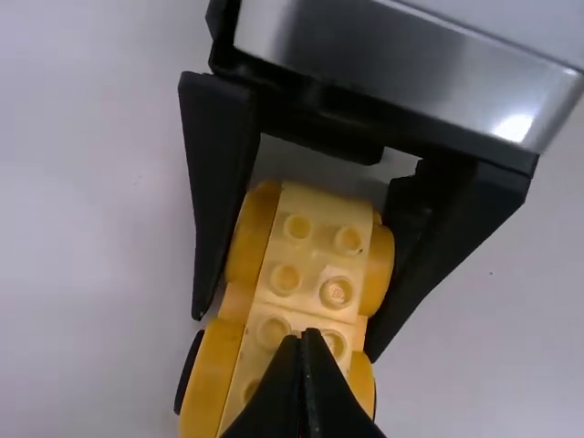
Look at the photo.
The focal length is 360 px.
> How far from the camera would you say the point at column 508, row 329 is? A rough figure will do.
approximately 16 centimeters
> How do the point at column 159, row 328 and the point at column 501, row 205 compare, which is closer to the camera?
the point at column 501, row 205
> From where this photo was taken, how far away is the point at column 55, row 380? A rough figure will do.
approximately 12 centimeters
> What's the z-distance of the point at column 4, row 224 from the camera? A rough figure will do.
approximately 14 centimeters
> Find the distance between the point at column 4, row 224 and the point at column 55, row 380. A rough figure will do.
approximately 6 centimeters
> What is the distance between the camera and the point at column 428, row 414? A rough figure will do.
approximately 14 centimeters
